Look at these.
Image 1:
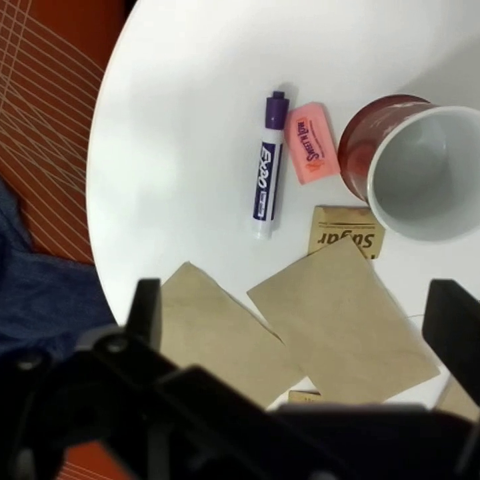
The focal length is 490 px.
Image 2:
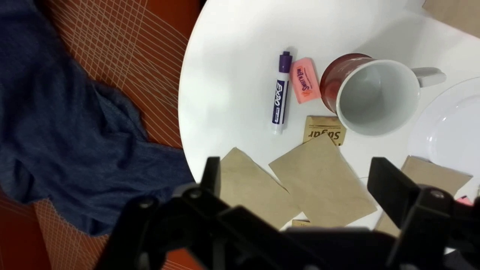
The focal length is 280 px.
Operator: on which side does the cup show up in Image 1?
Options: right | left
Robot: right
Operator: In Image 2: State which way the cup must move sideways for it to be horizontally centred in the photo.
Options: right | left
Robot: left
